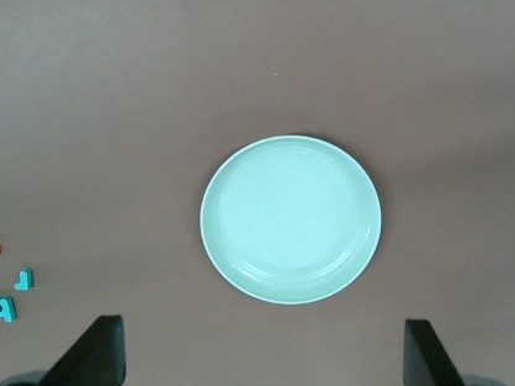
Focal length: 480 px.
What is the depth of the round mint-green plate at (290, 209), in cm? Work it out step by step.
Actual span ≈ 19.7 cm
Edge pixels: (201, 220), (380, 220)
Span in pixels = 380 − 201 = 179 px
Depth = focal length × actual span ÷ span in pixels = 480 × 19.7 ÷ 179 = 52.8 cm
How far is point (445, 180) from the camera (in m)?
0.536
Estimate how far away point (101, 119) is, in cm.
51.6
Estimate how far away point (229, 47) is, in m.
0.497
